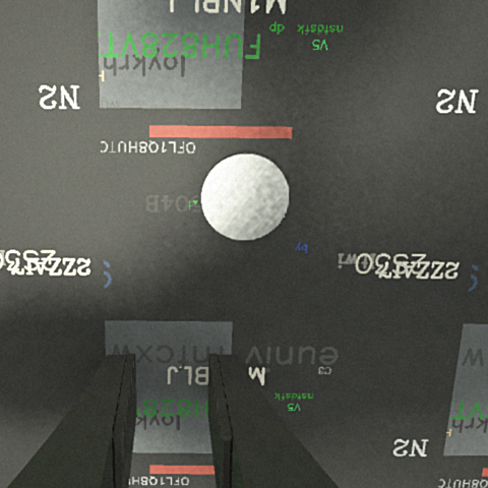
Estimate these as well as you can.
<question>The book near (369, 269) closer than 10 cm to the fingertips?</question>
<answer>yes</answer>
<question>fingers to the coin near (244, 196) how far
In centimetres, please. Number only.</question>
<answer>4.6</answer>
